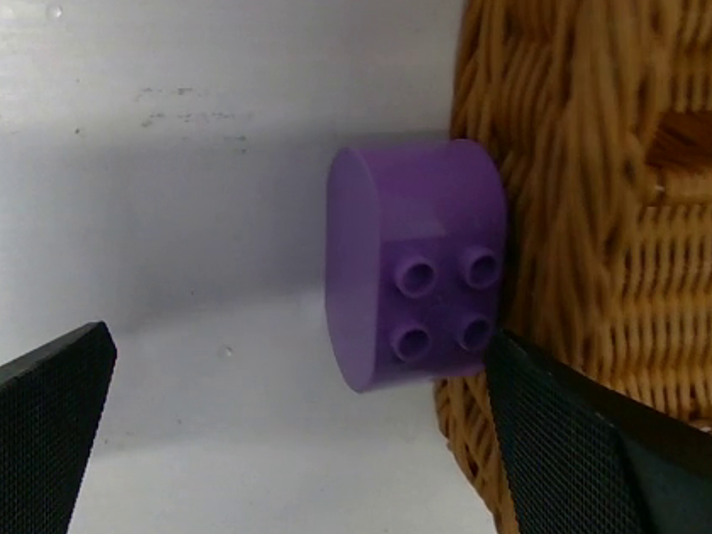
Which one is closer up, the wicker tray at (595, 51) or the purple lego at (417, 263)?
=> the wicker tray
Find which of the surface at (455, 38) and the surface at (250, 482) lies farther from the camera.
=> the surface at (250, 482)
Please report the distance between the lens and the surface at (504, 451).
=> 13.6 cm
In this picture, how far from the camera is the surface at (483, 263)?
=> 14.8 cm
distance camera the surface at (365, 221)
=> 14.7 cm
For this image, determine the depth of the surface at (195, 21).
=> 14.5 cm
